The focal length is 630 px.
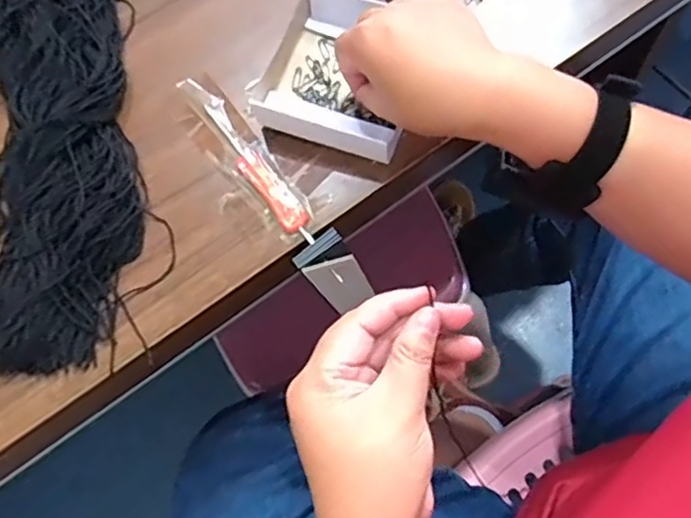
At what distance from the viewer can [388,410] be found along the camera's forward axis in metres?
0.291

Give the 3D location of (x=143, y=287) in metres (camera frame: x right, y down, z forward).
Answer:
(-0.121, 0.016, 0.412)

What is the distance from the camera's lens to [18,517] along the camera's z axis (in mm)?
1136

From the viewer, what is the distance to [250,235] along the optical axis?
0.413 meters

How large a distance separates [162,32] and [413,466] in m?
0.361

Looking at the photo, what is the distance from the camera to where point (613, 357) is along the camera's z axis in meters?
0.547

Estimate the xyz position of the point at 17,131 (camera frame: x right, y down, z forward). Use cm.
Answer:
(-20.6, -8.3, 43.1)

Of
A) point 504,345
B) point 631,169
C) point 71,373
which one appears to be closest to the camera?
point 631,169

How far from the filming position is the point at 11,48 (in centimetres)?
45.7

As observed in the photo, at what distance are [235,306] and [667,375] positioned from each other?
1.208 ft

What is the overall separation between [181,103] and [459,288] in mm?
379

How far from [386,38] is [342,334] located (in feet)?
0.551

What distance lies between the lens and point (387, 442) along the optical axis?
0.946ft

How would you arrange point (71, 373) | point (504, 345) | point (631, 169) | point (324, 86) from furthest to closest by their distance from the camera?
point (504, 345) → point (324, 86) → point (71, 373) → point (631, 169)

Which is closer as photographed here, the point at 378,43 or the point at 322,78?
the point at 378,43

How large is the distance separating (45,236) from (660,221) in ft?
1.183

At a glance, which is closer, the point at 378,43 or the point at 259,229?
the point at 378,43

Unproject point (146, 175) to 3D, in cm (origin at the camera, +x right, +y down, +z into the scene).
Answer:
(-12.9, -5.7, 43.7)

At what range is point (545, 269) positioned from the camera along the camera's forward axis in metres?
0.693

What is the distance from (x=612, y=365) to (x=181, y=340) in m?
0.370

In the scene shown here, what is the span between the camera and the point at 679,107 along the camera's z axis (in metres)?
1.129

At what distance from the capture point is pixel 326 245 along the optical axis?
1.299 feet

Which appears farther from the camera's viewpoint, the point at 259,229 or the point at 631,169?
the point at 259,229
